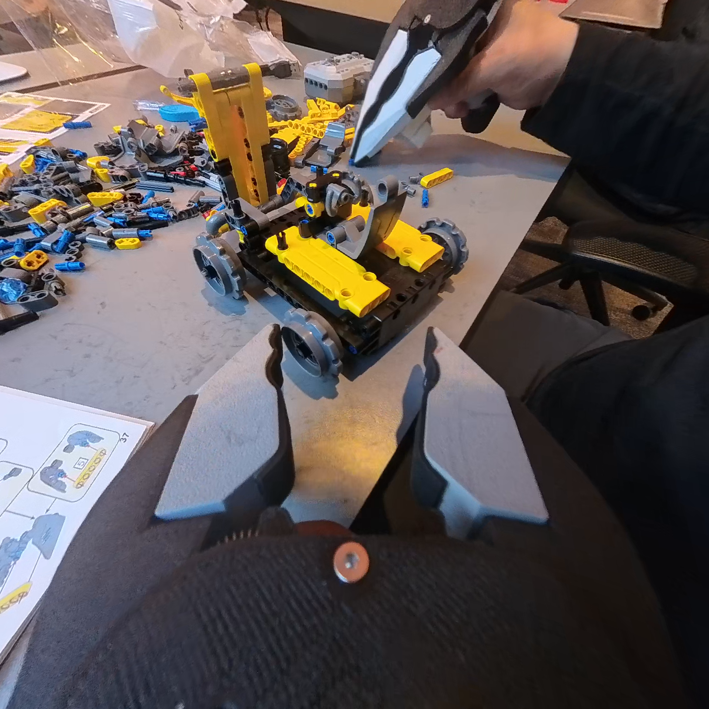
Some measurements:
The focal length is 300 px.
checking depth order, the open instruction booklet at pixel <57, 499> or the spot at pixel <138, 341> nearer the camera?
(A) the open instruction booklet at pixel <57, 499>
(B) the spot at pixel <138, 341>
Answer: A
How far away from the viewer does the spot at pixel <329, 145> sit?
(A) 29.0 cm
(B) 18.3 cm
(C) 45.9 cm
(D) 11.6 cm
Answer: A
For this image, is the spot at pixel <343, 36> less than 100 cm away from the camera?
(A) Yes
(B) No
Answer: A
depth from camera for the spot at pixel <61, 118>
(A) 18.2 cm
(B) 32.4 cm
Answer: B
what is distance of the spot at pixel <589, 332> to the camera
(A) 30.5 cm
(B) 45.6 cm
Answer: A
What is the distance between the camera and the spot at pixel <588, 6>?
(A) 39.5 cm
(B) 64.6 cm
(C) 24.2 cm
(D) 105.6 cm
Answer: A
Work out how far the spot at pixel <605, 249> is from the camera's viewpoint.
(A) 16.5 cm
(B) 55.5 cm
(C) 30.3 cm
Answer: C
